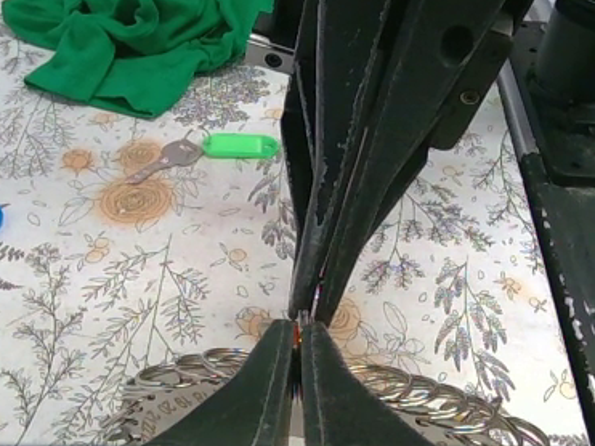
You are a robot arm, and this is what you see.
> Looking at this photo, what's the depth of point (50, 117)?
That's 42.5 centimetres.
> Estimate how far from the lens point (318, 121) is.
That's 15.8 centimetres.
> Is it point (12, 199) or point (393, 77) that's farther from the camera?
Point (12, 199) is more distant.
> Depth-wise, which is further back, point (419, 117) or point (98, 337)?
Probably point (98, 337).
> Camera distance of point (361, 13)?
It's 14.8 centimetres away.
